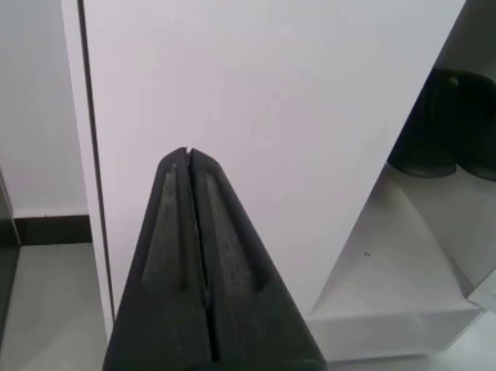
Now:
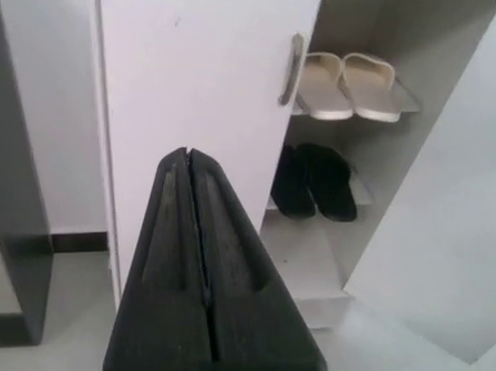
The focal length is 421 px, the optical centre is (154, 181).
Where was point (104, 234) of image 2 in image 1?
[87, 219]
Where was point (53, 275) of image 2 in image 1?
[18, 277]
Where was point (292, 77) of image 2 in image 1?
out of view
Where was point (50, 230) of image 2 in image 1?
[14, 213]
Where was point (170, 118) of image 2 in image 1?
out of view
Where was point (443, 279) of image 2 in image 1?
out of view
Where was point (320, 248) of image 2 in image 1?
[416, 234]
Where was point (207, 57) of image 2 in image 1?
out of view
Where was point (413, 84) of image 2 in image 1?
out of view
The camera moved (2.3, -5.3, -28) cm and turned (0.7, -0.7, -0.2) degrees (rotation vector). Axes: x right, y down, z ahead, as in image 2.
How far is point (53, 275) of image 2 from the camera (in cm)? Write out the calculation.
Match in image 1: (18, 277)
Lens distortion: small
Without the rotation = (18, 277) rotated by (-0.7, 0.7, 0.2) degrees = (23, 282)
Disparity in x = 23 - 53 = -30 px
Pixels from centre = 23 - 154 = -131 px
Depth = (focal length * move right - pixels from centre * move ahead) / disparity = (421 * 2.3 - (-131) * (-28)) / (-30) = (968.3 - 3668) / (-30) = -2699.7 / (-30) = 90.0 cm
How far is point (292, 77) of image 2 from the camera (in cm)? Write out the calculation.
Match in image 1: out of view, so can't triangulate
Estimated depth ~ 46.0 cm
